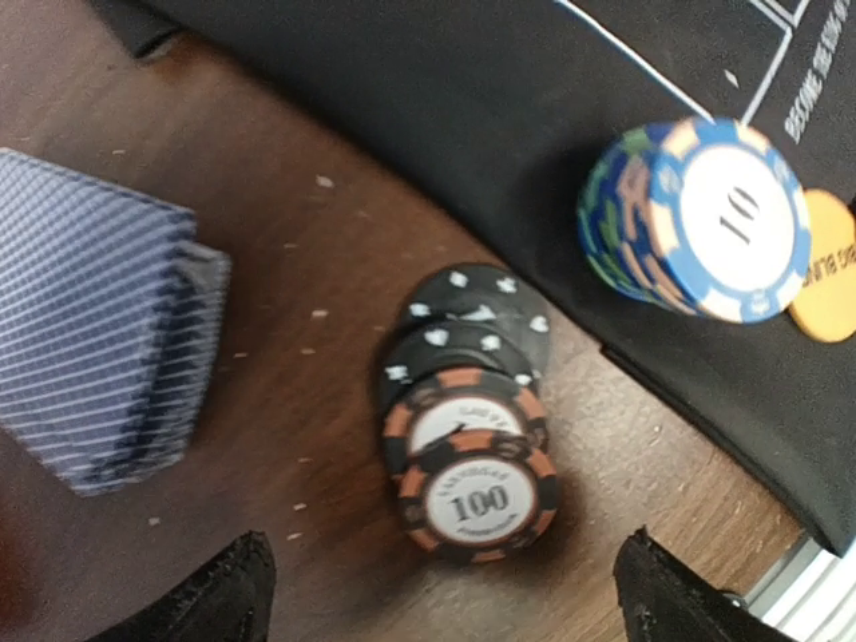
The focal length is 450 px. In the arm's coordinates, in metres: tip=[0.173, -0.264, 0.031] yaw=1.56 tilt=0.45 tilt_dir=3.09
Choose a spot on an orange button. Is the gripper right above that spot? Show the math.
Orange button: pixel (823, 268)
Going straight down, the gripper lands at: (444, 539)
Gap right in the image ≈ 0.119 m
Gap up in the image ≈ 0.071 m
Image right, in the arm's axes = (cos(yaw), sin(yaw)) = (cos(1.56), sin(1.56)) = (0.011, 1.000)
Image up, in the arm's axes = (-sin(yaw), cos(yaw)) = (-1.000, 0.011)
Move = gap right * image right + gap up * image up = 0.119 * (0.011, 1.000) + 0.071 * (-1.000, 0.011) = (-0.070, 0.120) m
Goal = tip + move = (0.173, -0.264) + (-0.070, 0.120) = (0.103, -0.144) m
Length of the move = sqrt((-0.070)^2 + 0.120^2) = 0.139 m
Lined up (within 0.02 m)? 0.139 >= 0.02, so no
